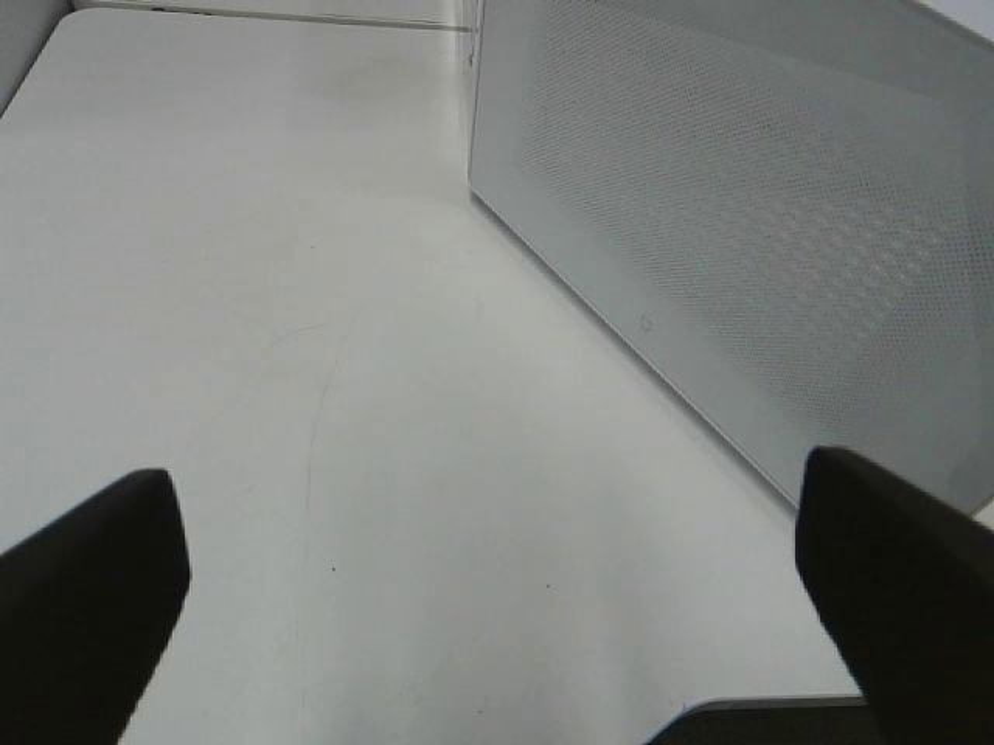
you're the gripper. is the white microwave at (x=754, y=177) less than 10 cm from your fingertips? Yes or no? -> no
